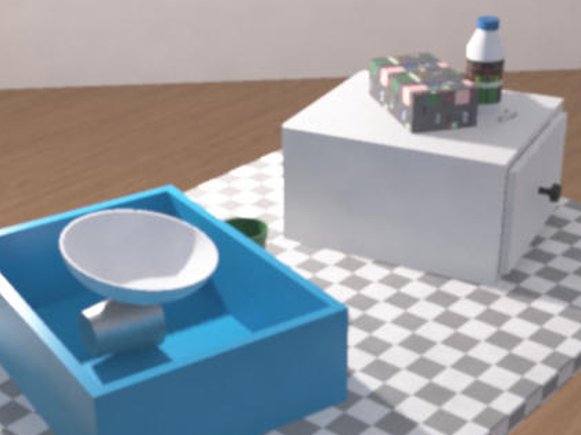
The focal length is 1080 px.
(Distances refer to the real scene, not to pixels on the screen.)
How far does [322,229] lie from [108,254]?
34.9 centimetres

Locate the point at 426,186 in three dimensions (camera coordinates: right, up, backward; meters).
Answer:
(0.179, 0.041, -1.441)

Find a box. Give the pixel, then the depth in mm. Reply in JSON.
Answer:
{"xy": [423, 93], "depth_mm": 1459}

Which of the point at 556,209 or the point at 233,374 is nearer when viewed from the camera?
the point at 233,374

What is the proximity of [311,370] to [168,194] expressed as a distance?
15.32 inches

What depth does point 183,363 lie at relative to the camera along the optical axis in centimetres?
106.9

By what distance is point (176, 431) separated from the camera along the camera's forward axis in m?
1.091

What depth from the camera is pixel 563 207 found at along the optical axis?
167.9cm

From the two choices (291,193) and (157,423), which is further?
(291,193)

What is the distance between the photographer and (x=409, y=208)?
4.810 ft

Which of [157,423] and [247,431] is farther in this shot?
[247,431]

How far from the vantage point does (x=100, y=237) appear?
52.33 inches

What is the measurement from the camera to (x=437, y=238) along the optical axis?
1465 millimetres

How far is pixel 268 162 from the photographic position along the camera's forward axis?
72.77 inches

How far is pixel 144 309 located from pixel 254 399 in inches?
8.07

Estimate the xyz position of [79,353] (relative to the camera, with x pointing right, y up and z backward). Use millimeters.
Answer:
(-255, -165, -1300)

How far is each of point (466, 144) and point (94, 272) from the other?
1.693ft

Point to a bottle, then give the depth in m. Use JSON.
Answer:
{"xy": [487, 64], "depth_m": 1.512}

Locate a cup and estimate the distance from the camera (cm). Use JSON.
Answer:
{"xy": [121, 327], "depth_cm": 125.5}

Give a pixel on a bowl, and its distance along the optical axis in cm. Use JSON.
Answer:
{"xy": [137, 255], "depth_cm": 133.9}

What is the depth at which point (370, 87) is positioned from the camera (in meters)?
1.613
